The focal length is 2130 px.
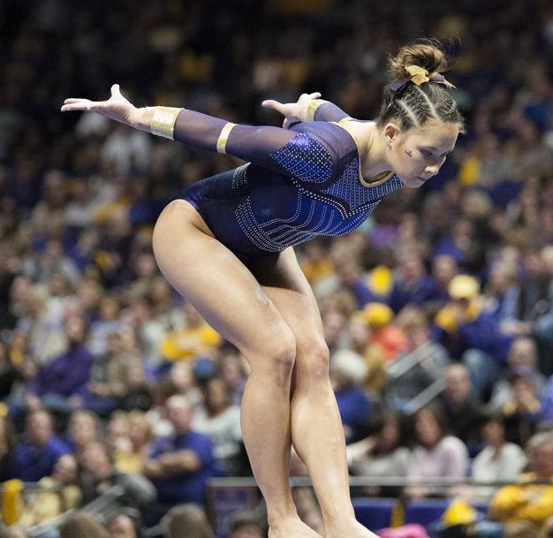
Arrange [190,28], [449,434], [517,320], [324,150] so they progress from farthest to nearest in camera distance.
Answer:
[190,28], [517,320], [449,434], [324,150]

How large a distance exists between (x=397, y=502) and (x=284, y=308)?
14.5 ft

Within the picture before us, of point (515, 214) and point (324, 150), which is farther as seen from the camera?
point (515, 214)

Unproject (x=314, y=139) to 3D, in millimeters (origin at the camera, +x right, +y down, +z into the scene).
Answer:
(116, -392, 6434)

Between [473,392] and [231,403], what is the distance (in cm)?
164

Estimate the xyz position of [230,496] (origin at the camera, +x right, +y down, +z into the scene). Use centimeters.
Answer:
(-26, 126, 1183)

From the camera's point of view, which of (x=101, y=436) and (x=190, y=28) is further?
(x=190, y=28)

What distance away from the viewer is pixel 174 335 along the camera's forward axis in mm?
17690

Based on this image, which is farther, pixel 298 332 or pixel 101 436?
pixel 101 436

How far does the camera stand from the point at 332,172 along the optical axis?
6.45 m

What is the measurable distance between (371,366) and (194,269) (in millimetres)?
7883

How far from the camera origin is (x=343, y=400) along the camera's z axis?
45.6 ft

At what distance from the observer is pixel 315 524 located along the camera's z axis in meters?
11.2

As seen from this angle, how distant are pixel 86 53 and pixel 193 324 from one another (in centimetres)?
1039

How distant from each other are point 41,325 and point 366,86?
203 inches

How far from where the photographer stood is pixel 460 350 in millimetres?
15183

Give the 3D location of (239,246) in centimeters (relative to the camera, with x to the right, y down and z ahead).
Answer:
(-12, -8, 714)

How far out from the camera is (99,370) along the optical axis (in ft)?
57.1

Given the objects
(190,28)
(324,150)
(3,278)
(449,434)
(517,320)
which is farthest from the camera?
(190,28)

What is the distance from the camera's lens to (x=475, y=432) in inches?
525

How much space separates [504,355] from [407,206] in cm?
459

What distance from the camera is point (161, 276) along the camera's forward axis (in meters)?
19.5

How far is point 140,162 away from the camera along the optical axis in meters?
23.6
